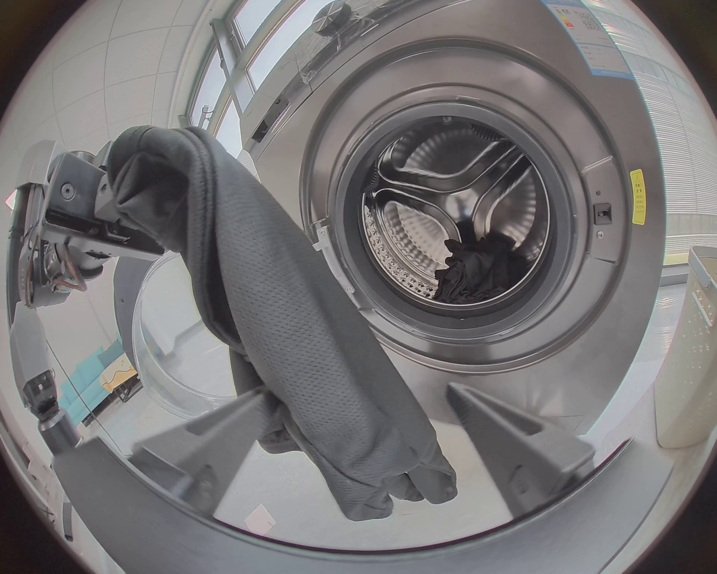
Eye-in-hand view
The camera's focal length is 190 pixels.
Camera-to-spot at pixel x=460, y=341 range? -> 275 mm
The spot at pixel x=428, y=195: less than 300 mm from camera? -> No
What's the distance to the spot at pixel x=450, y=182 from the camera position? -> 402 mm
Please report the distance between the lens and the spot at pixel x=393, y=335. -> 360 mm
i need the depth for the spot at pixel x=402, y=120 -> 171 mm
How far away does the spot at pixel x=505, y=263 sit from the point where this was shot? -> 329 mm
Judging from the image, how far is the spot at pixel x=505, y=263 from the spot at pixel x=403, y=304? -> 226 mm
